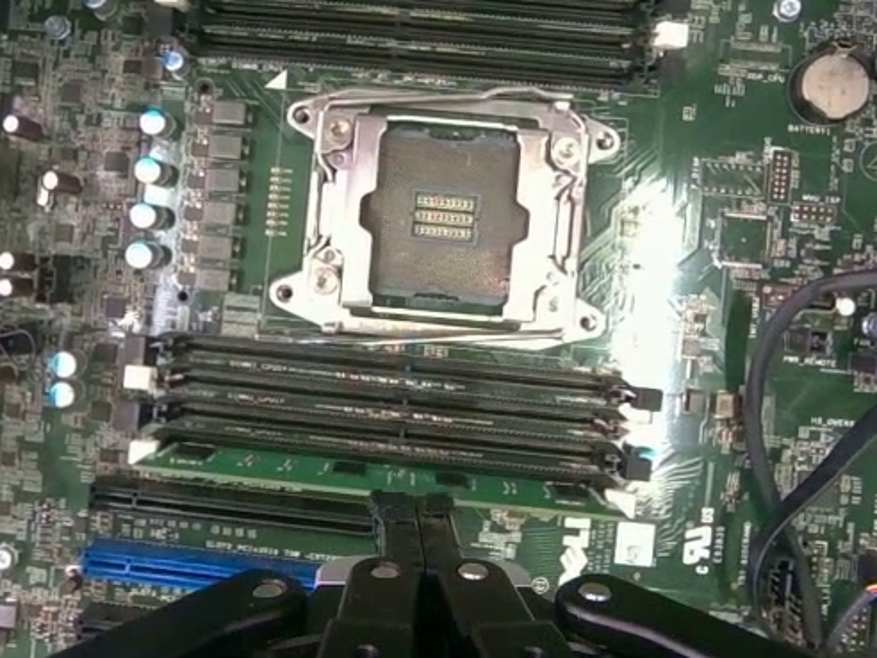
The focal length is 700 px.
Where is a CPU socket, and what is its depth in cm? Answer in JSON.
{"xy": [446, 205], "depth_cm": 21.6}
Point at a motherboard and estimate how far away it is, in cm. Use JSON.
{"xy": [378, 205], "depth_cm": 21.6}
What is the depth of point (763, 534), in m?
0.207
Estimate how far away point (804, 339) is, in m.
0.211
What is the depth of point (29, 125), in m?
0.219
